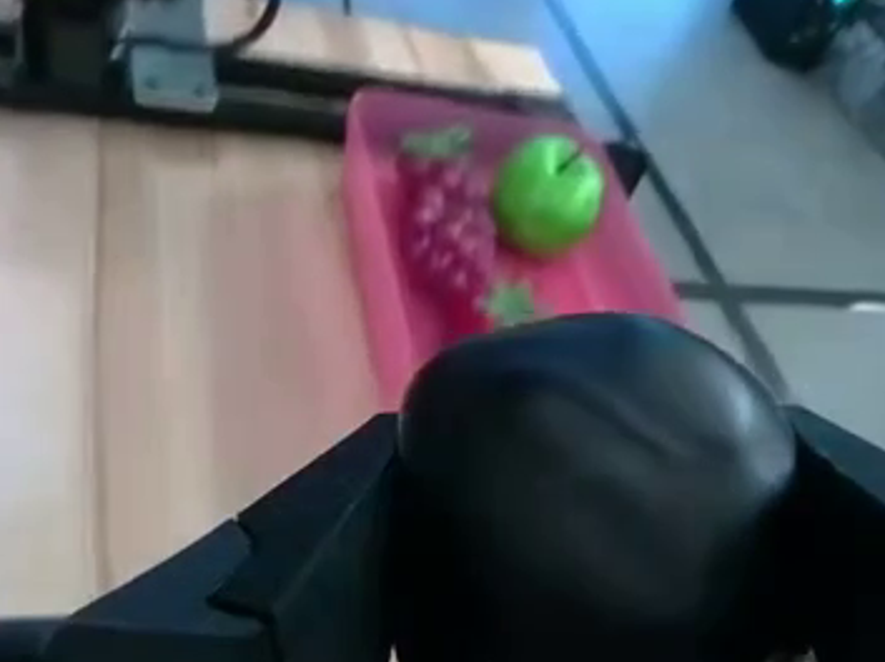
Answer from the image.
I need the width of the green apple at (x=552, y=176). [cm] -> 7.4 cm
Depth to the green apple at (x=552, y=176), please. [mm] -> 553 mm
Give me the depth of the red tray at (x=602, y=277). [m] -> 0.583 m
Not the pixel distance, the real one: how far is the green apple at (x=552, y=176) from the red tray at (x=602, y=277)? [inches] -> 3.2 in
